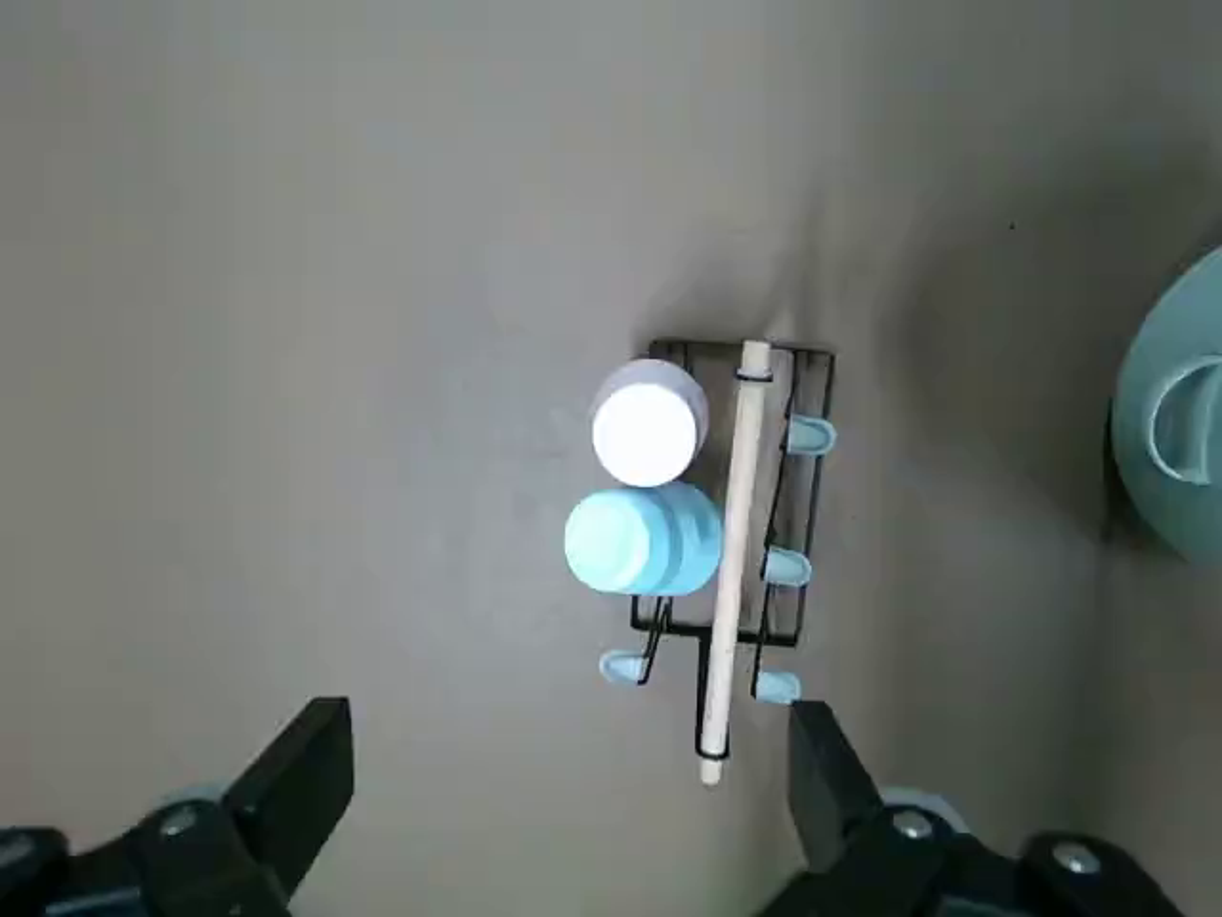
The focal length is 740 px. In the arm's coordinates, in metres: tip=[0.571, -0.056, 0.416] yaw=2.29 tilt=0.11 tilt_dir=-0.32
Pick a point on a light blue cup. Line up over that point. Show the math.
Light blue cup: pixel (634, 539)
Going straight down, the gripper lands at: (651, 478)
Gap right in the image ≈ -0.009 m
Gap up in the image ≈ -0.035 m
Image right, in the arm's axes = (cos(yaw), sin(yaw)) = (cos(2.29), sin(2.29)) = (-0.659, 0.752)
Image up, in the arm's axes = (-sin(yaw), cos(yaw)) = (-0.752, -0.659)
Move = gap right × image right + gap up × image up = -0.009 × (-0.659, 0.752) + (-0.035) × (-0.752, -0.659) = (0.032, 0.016) m
Target = tip + move = (0.571, -0.056) + (0.032, 0.016) = (0.603, -0.040) m
Length of the move = √(0.032² + 0.016²) = 0.036 m
Lined up already (within 0.02 m)? 0.036 ≥ 0.02, so no
